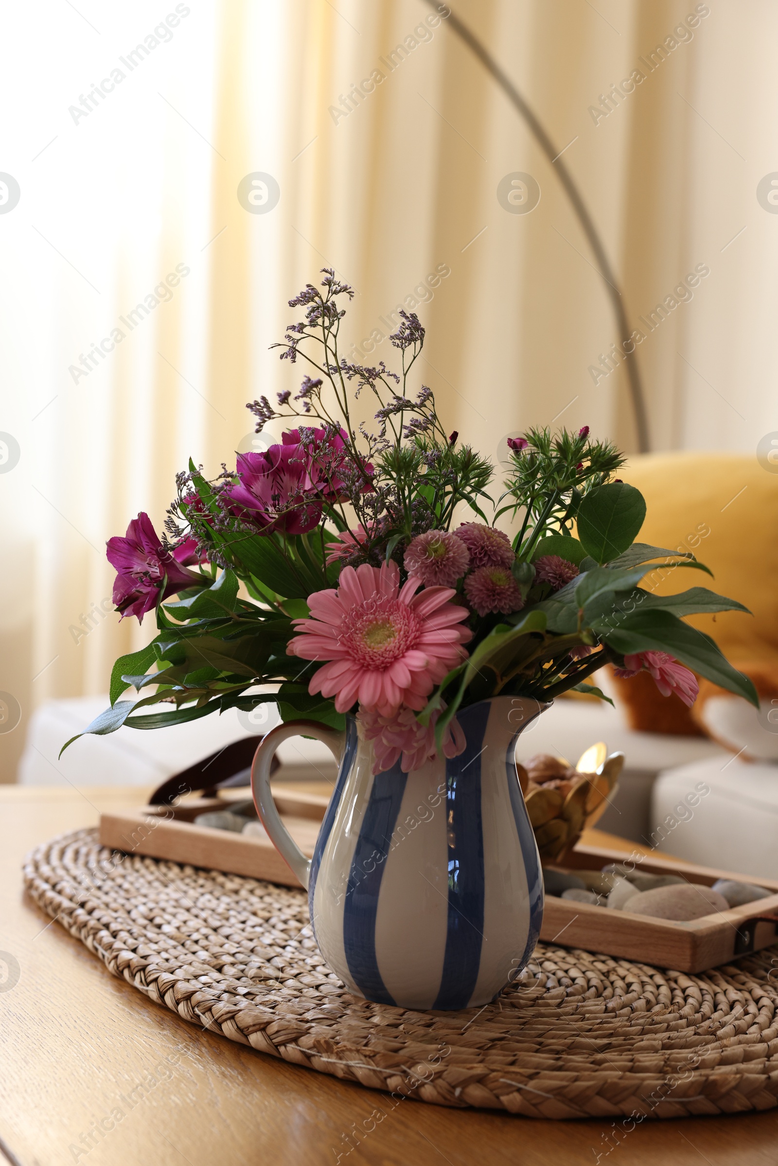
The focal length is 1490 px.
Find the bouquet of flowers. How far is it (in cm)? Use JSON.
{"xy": [394, 568], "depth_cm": 78.8}
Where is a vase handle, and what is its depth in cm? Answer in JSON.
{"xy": [267, 796], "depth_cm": 88.4}
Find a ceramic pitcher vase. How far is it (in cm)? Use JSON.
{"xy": [420, 864], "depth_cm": 81.0}
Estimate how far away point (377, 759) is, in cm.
81.4
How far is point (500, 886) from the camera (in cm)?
81.7
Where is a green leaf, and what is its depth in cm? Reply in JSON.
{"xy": [680, 649], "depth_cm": 72.6}
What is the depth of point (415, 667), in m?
0.753
